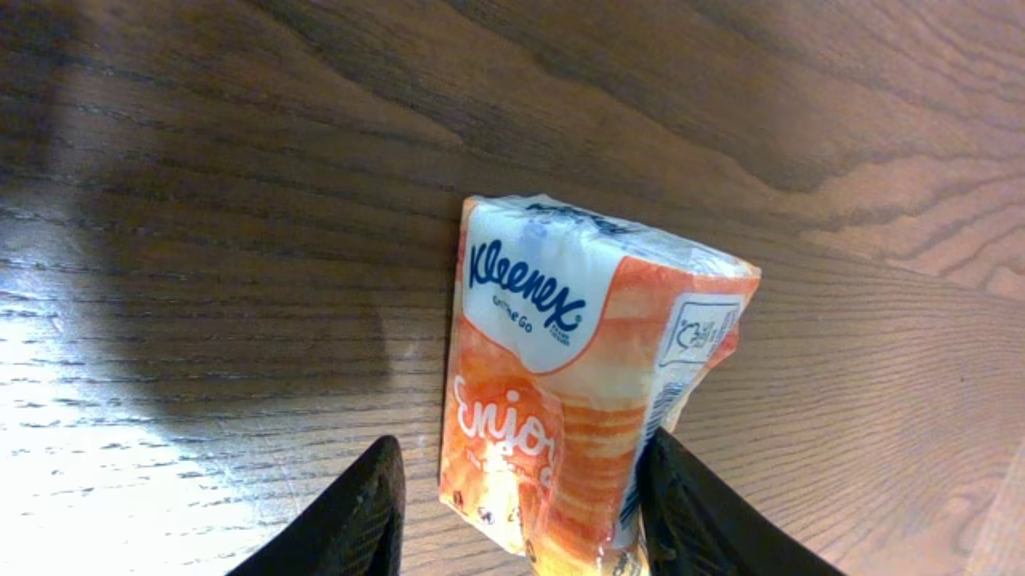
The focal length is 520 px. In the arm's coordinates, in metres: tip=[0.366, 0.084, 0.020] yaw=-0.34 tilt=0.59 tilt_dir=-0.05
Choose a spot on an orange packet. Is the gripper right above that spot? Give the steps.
Orange packet: pixel (599, 304)
Spot straight below the gripper: (506, 476)
Offset right in the image ≈ 0.005 m
Offset up in the image ≈ 0.036 m
Image right, in the arm's axes = (cos(yaw), sin(yaw)) = (cos(-0.34), sin(-0.34)) = (0.943, -0.333)
Image up, in the arm's axes = (-sin(yaw), cos(yaw)) = (0.333, 0.943)
Move = offset right * image right + offset up * image up = 0.005 * (0.943, -0.333) + 0.036 * (0.333, 0.943) = (0.017, 0.032) m
Target = tip + move = (0.366, 0.084) + (0.017, 0.032) = (0.383, 0.116) m
Length of the move = sqrt(0.017^2 + 0.032^2) = 0.036 m
Lined up (within 0.02 m)? 0.036 >= 0.02, so no
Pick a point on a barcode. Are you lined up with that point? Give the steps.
Barcode: pixel (670, 392)
Spot straight below the gripper: (506, 476)
Offset right in the image ≈ 0.014 m
Offset up in the image ≈ 0.022 m
Image right, in the arm's axes = (cos(yaw), sin(yaw)) = (cos(-0.34), sin(-0.34)) = (0.943, -0.333)
Image up, in the arm's axes = (-sin(yaw), cos(yaw)) = (0.333, 0.943)
Move = offset right * image right + offset up * image up = 0.014 * (0.943, -0.333) + 0.022 * (0.333, 0.943) = (0.021, 0.016) m
Target = tip + move = (0.366, 0.084) + (0.021, 0.016) = (0.387, 0.100) m
Length of the move = sqrt(0.021^2 + 0.016^2) = 0.026 m
Lined up (within 0.02 m)? 0.026 >= 0.02, so no
